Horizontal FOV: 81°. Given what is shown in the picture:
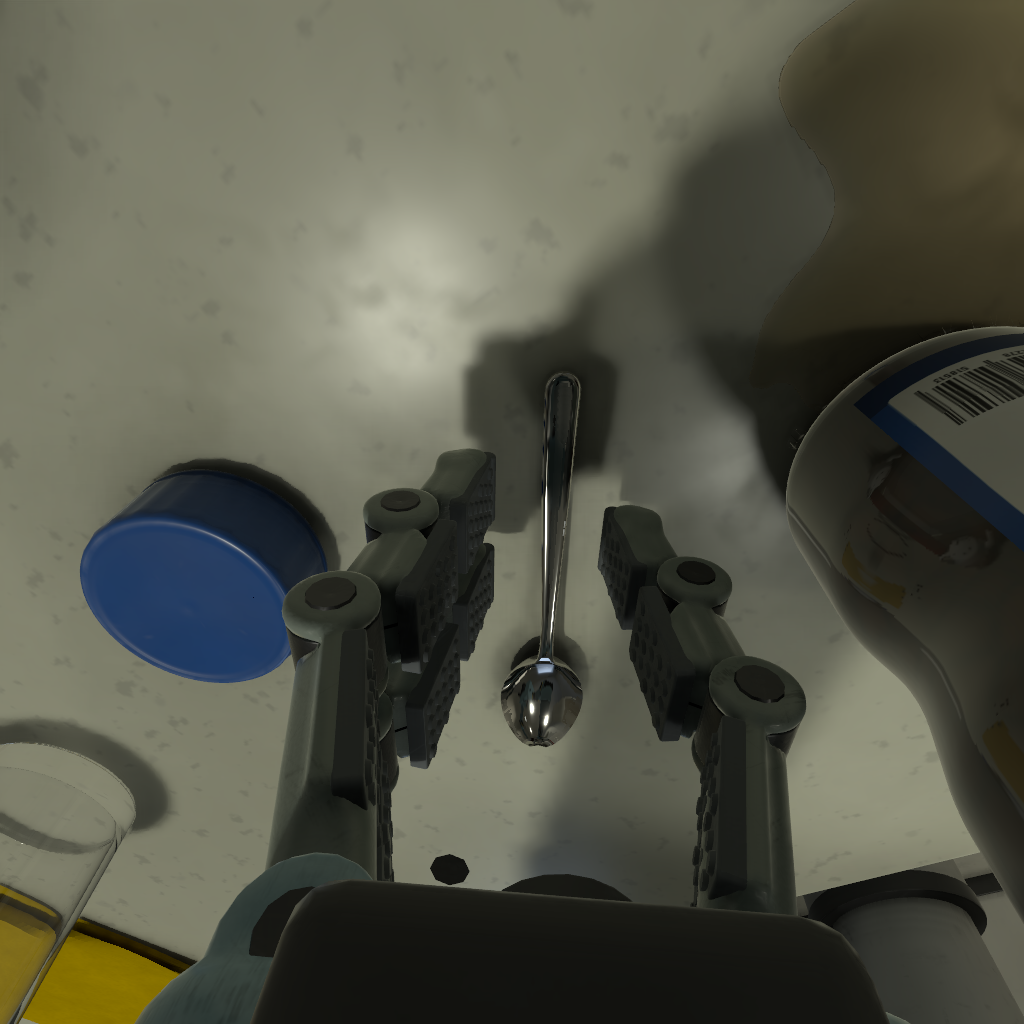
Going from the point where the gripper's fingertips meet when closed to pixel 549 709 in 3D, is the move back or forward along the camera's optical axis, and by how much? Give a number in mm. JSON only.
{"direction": "forward", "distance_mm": 74}

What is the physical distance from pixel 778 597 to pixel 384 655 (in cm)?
14.0

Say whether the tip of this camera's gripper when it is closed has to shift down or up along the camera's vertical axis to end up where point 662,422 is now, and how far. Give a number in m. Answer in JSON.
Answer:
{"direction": "up", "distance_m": 0.034}

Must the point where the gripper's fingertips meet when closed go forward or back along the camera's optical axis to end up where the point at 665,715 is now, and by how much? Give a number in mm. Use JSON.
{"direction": "back", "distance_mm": 40}

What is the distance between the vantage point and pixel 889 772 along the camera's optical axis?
0.754 feet

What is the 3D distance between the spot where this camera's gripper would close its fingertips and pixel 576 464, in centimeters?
3.5

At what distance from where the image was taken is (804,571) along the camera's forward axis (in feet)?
0.602

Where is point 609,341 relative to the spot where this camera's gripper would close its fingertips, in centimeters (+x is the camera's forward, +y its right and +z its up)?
(0.5, 1.6, 5.3)

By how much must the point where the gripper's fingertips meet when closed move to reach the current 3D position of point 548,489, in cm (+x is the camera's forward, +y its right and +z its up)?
(2.4, 0.2, 1.6)

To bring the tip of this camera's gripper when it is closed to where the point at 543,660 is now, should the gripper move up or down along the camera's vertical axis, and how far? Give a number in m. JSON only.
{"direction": "down", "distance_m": 0.039}

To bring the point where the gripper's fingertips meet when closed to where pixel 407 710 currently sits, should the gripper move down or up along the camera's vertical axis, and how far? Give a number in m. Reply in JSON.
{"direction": "down", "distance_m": 0.027}

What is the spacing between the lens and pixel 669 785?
24.3 cm

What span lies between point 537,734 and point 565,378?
0.445 ft

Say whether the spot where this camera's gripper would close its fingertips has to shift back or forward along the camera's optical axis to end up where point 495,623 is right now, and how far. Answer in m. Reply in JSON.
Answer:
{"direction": "forward", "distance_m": 0.058}

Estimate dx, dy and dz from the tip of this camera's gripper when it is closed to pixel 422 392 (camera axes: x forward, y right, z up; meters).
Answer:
(0.016, -0.033, 0.042)

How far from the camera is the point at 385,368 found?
15.8 cm

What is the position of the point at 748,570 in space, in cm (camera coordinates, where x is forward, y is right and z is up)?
(18.5, 7.4, -1.8)

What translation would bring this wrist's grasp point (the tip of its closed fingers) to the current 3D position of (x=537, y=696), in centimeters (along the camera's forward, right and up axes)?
(7.2, 0.1, -5.8)

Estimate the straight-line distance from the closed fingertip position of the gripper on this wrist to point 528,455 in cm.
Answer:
3.5
